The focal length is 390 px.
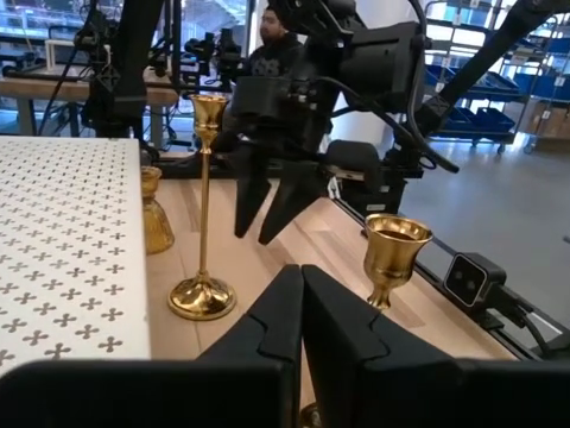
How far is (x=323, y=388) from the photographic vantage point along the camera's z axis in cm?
7.9

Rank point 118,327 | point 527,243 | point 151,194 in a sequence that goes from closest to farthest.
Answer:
1. point 118,327
2. point 151,194
3. point 527,243

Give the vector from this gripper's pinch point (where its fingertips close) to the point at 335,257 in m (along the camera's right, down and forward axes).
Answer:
(0.062, 0.038, 0.412)

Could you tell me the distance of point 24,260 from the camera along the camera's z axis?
0.18 metres

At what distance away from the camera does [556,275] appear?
2473 millimetres

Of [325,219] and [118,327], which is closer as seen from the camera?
[118,327]

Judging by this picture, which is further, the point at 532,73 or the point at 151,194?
the point at 532,73

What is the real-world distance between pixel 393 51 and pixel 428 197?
3.52 m

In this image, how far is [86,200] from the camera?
0.25 m

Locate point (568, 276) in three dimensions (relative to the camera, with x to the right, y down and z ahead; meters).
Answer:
(1.790, 0.396, 2.491)

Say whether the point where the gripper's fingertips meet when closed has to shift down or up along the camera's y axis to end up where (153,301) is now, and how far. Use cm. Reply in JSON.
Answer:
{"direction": "down", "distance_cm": 7.1}

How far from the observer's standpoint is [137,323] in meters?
0.14

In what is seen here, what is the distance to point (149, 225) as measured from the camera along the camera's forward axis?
47.6 cm

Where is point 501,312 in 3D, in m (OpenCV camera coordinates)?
(0.220, 0.100, 0.397)

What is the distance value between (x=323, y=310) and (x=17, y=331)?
122mm

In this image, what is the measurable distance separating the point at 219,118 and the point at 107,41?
1.187 ft

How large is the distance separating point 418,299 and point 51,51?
9.397 ft

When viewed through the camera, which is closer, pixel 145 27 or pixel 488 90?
pixel 145 27

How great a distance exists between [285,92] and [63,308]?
0.25 meters

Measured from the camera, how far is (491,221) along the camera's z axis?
323.6 cm

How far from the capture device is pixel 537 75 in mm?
4876

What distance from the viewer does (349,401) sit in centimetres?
6.4

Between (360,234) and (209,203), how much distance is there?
0.26 m

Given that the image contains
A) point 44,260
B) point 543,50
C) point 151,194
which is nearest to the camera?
point 44,260

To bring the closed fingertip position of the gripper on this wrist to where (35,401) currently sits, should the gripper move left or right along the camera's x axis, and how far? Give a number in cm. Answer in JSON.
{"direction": "left", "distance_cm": 2.8}

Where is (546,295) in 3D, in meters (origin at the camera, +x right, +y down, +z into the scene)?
(1.493, 0.466, 2.242)

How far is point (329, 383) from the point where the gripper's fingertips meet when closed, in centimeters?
3.7
